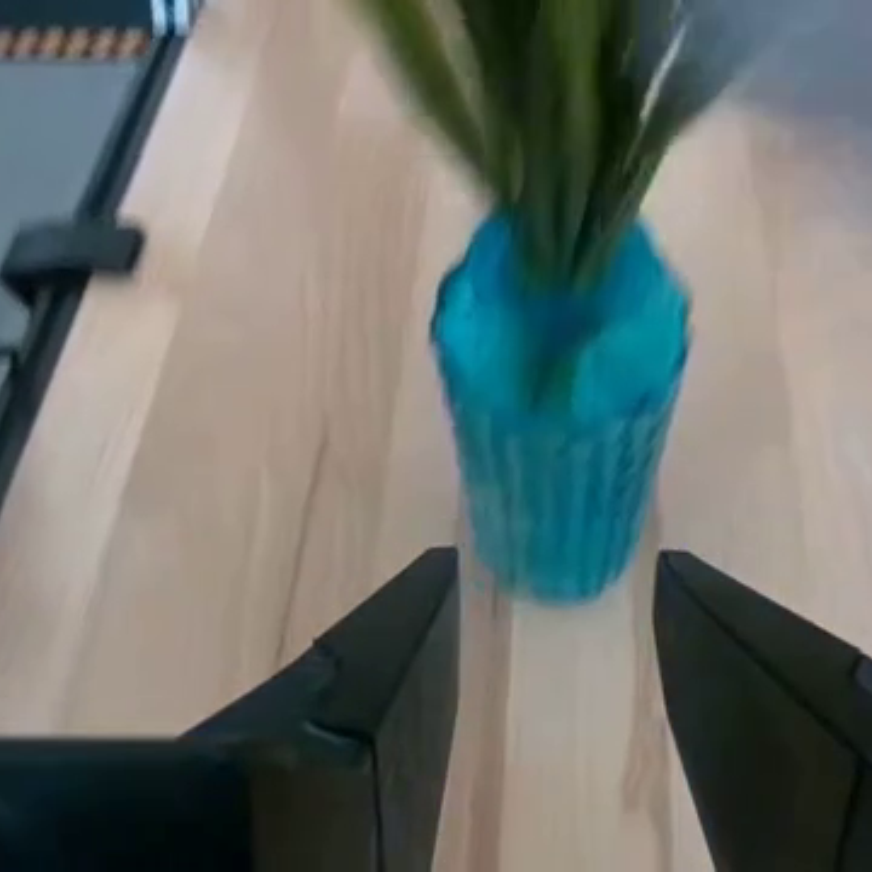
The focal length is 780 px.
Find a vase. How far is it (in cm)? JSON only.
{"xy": [558, 425], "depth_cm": 15.5}
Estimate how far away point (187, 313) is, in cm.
31.1
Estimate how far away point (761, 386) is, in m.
0.279
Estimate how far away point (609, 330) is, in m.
0.148
